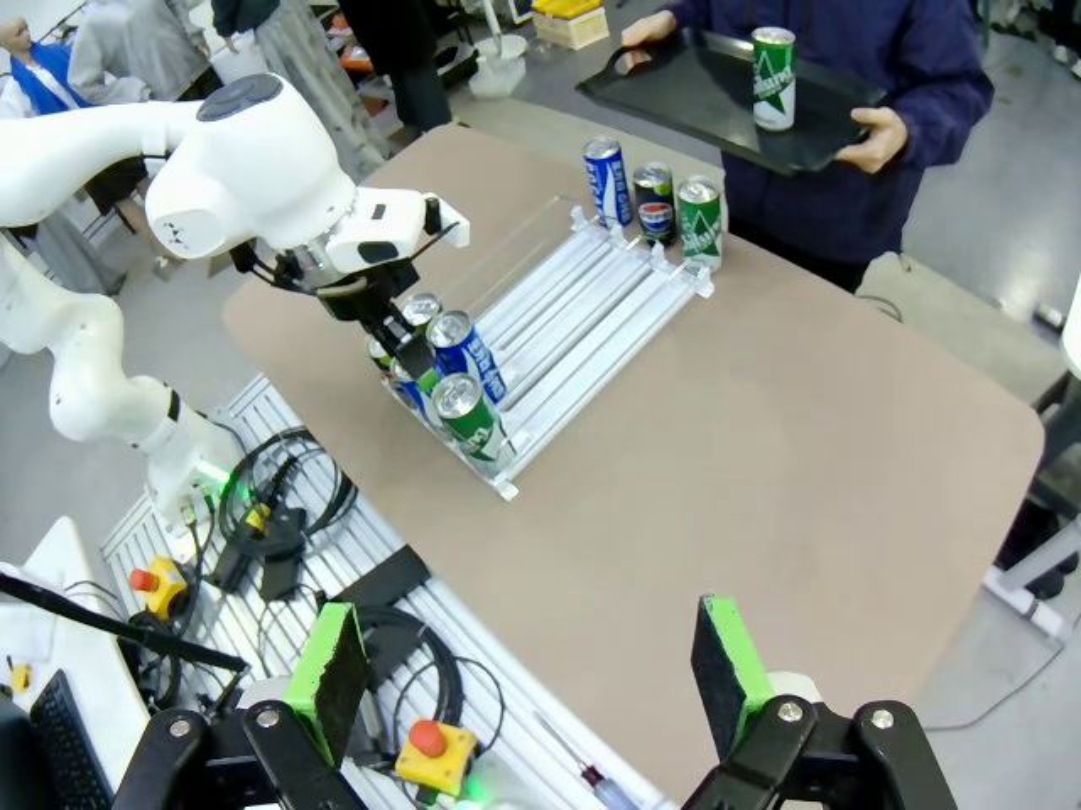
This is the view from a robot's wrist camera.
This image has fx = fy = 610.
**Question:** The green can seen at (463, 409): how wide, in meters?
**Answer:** 0.047 meters

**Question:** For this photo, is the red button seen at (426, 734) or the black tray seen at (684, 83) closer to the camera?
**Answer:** the red button

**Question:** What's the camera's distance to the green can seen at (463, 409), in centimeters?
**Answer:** 59.2 centimeters

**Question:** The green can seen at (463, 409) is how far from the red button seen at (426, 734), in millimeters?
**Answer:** 371 millimeters

